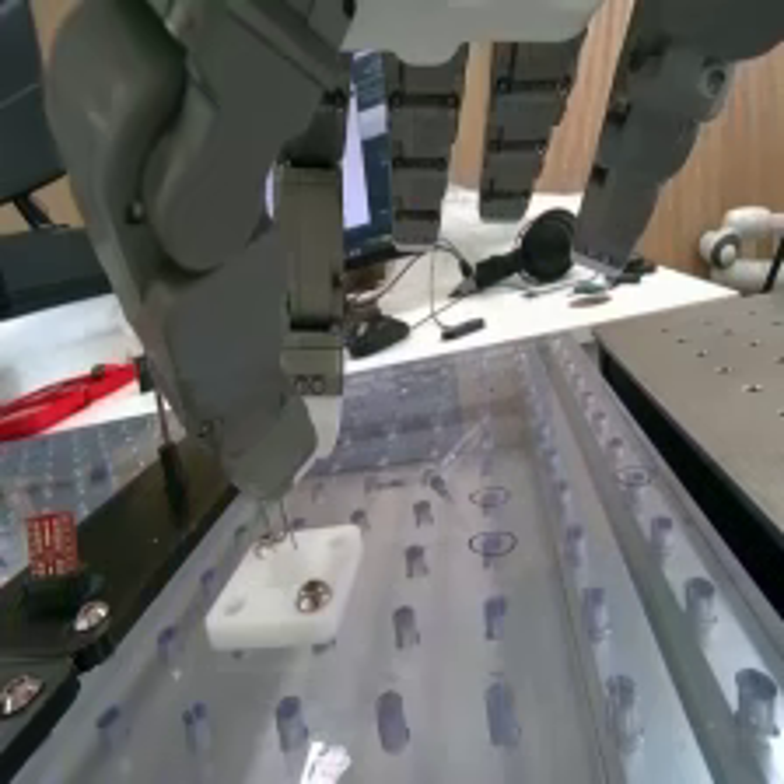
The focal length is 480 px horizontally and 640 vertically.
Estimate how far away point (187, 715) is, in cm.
12.1
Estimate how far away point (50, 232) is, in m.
1.191
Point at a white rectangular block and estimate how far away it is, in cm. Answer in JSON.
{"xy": [246, 614], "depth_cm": 13.9}
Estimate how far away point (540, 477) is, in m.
0.183
